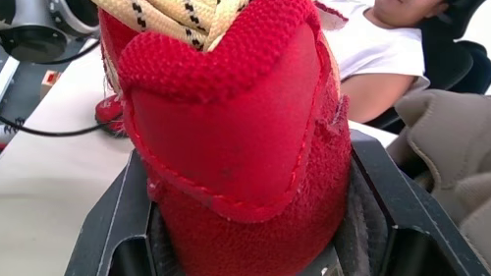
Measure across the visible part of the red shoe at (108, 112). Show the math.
True span ≈ 5.2 cm
Edge pixels: (106, 98), (112, 135)
Span in pixels = √((112 - 106)² + (135 - 98)²) = 37 px
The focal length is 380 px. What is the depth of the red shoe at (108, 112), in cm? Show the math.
Distance = focal length · true span / span in pixels = 380 · 5.2 / 37 = 53.4 cm
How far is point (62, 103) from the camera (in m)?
0.541
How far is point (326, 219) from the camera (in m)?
0.074
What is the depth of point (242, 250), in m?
0.069
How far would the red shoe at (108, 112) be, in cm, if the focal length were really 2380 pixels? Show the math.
Distance = focal length · true span / span in pixels = 2380 · 5.2 / 37 = 334.5 cm
